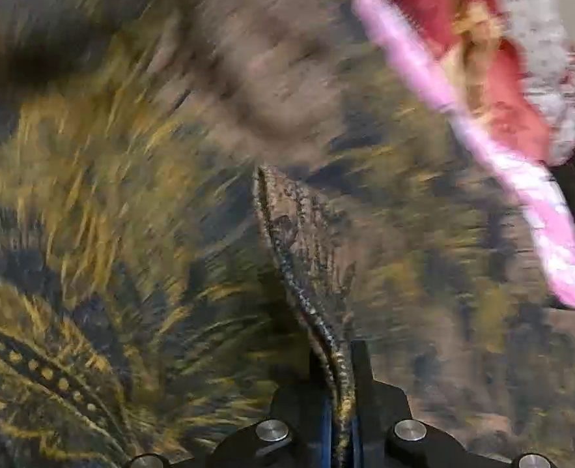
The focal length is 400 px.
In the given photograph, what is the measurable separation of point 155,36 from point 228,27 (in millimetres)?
35

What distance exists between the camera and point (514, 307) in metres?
0.262

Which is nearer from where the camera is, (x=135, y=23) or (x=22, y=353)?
(x=22, y=353)

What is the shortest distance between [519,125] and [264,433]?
0.947 metres

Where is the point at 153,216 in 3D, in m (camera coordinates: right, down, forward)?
(-0.046, -0.006, 0.131)

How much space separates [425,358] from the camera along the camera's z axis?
18.0cm

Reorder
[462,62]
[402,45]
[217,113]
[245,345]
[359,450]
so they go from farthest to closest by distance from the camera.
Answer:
[462,62] > [402,45] > [217,113] > [245,345] > [359,450]

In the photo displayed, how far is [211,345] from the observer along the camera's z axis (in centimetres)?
12.4

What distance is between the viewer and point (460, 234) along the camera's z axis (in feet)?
0.782

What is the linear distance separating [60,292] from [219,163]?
83 mm

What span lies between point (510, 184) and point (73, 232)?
52.4 cm

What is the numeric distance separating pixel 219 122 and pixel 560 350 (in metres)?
0.322

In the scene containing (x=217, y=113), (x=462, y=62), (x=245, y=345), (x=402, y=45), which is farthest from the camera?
(x=462, y=62)

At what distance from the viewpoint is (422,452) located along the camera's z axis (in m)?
0.068

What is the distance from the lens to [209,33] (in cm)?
15.9

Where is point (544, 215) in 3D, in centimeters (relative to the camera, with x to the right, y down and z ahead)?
(35.1, -3.0, 47.1)

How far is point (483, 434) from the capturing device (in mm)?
185

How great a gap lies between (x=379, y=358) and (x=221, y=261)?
0.079 m

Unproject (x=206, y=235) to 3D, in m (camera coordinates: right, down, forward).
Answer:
(-0.028, 0.000, 0.139)

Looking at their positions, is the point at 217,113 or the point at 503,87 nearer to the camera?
the point at 217,113

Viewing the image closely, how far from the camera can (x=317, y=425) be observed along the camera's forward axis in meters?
0.081

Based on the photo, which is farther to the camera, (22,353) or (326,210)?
(326,210)

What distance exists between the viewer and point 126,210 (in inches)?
4.94
